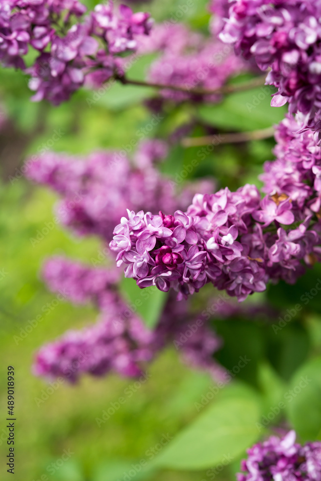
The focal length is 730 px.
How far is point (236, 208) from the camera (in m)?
0.354
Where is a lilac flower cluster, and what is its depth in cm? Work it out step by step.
Location: (116, 330)
Endpoints: (48, 285), (221, 367)
Span in the image = sqrt((221 - 48)^2 + (367 - 285)^2) = 191 px
Actual span: about 15.5 cm
Distance from the camera = focal length * actual span / span in the image = 730 * 15.5 / 191 = 59.2 cm
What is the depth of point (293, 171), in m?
0.359
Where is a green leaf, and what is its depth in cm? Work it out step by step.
Location: (215, 435)
Endpoints: (157, 465), (259, 407)
Span in the image = sqrt((259 - 157)^2 + (465 - 407)^2) = 117 px
Actual span: about 7.7 cm
Distance from the camera = focal length * actual span / span in the image = 730 * 7.7 / 117 = 48.0 cm
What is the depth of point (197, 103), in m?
0.524
